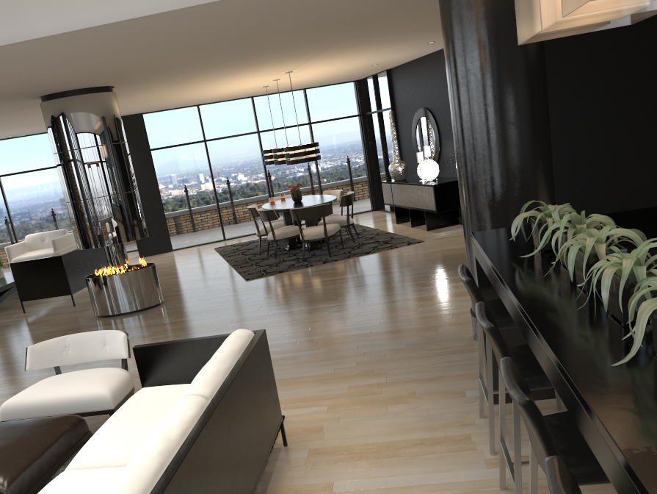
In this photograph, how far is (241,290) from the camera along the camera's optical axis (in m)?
8.43

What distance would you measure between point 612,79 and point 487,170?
4417 mm

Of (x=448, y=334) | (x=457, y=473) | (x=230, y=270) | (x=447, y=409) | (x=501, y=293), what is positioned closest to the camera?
(x=501, y=293)

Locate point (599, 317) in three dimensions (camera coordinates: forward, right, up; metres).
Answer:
(2.08, 0.87, -0.23)

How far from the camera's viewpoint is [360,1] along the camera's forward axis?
537 cm

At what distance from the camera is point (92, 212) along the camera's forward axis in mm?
7863

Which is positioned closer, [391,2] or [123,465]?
[123,465]

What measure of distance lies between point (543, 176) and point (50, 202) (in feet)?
37.5

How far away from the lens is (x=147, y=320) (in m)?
7.65

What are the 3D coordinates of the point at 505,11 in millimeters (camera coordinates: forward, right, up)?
(4606, 1207, 1598)

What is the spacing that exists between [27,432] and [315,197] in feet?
26.5

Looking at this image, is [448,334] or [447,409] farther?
[448,334]

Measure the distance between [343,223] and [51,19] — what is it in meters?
6.39

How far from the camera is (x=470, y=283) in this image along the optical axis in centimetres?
327

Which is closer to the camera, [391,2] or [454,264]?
[391,2]

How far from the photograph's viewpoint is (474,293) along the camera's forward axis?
10.8 feet

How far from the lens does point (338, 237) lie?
1133 cm

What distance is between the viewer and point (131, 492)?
1982 mm

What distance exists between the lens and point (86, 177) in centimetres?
779

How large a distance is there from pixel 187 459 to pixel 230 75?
7.37 meters

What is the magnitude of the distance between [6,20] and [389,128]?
8971 mm

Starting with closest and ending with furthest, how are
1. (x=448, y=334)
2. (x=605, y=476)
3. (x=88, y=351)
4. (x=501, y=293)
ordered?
(x=605, y=476) → (x=501, y=293) → (x=88, y=351) → (x=448, y=334)

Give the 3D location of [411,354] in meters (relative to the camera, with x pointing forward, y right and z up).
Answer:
(5.08, 0.66, -0.85)
